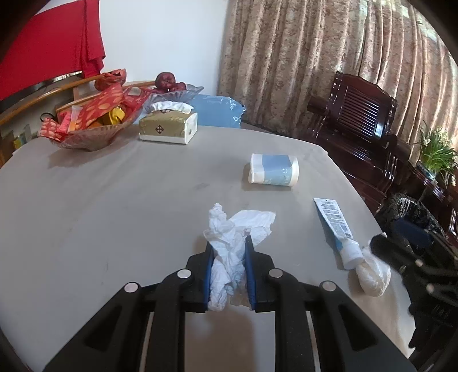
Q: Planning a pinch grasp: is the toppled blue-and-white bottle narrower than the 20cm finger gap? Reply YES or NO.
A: YES
